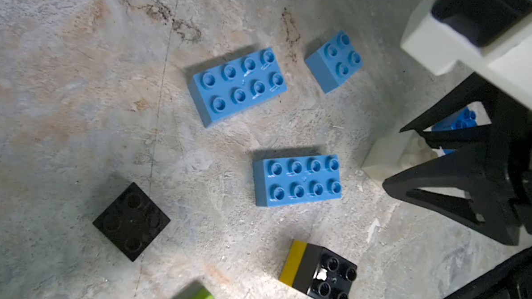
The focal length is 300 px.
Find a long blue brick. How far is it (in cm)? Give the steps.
Location: (243, 83)
Opposite edges: (194, 104), (279, 66)
Size in pixels = sqrt((279 - 194)^2 + (104 - 66)^2) = 93 px
Real size ≈ 6.7 cm
Distance from the camera = focal length * real size / size in pixels = 300 * 6.7 / 93 = 21.6 cm
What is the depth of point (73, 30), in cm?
19.2
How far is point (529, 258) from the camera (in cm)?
33.5
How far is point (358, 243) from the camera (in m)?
0.256
